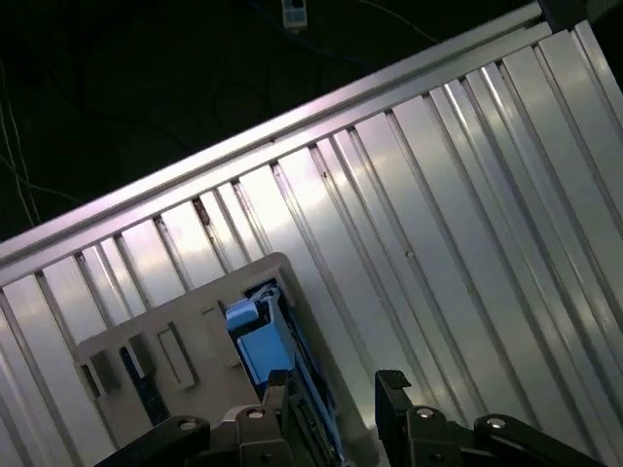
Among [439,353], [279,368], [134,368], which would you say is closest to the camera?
[279,368]

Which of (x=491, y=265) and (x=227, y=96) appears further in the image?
(x=227, y=96)

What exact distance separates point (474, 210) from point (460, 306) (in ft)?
0.30

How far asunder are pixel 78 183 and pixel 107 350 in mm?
1019

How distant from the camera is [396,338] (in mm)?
359

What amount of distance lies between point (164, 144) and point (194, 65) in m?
0.26

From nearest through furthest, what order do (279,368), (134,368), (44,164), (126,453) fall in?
(126,453) → (279,368) → (134,368) → (44,164)

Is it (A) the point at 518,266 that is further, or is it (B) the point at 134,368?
(A) the point at 518,266

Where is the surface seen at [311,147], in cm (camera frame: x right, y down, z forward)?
(0.1, -8.7, 36.6)

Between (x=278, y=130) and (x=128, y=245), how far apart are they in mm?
176

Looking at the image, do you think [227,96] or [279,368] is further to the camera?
[227,96]

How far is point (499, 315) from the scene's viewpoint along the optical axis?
0.36m

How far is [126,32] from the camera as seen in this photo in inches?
46.29

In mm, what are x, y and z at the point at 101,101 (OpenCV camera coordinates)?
(-639, -423, 1174)

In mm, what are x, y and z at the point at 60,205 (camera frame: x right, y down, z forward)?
(-763, -102, 1171)

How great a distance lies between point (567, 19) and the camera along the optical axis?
1.211 ft

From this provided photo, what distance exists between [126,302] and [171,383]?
86 mm

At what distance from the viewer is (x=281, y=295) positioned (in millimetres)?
309

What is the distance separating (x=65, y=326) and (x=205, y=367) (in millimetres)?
137

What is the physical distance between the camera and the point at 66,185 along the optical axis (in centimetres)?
117.1

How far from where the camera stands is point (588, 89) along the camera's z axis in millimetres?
369

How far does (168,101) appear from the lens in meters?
1.18

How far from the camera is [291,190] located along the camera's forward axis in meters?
0.36
